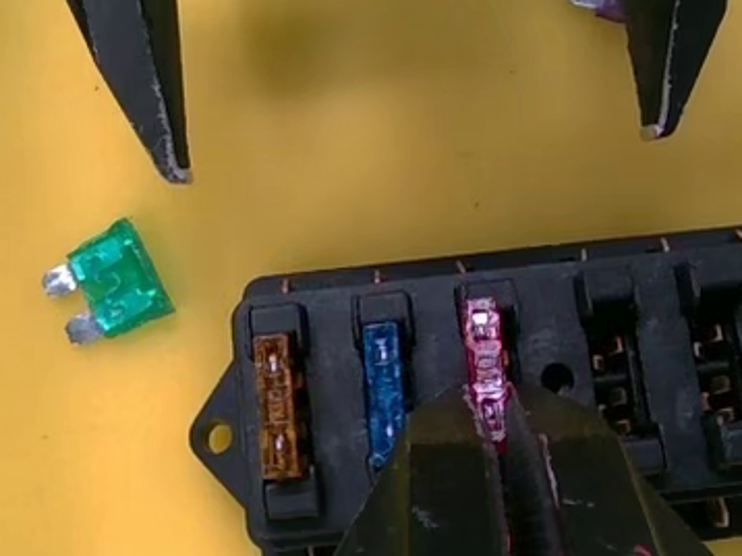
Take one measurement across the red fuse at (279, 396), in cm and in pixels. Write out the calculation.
True span ≈ 2.0 cm
Edges: (275, 334), (285, 479)
Span in the image = √((285 - 275)² + (479 - 334)²) = 145 px
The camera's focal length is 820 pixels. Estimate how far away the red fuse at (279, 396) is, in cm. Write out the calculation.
Depth = focal length × true span / span in the image = 820 × 2.0 / 145 = 11.3 cm
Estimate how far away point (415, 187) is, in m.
0.146
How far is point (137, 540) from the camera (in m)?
0.131
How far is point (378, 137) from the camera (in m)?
0.148
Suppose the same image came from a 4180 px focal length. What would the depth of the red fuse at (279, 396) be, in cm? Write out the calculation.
Depth = focal length × true span / span in the image = 4180 × 2.0 / 145 = 57.7 cm
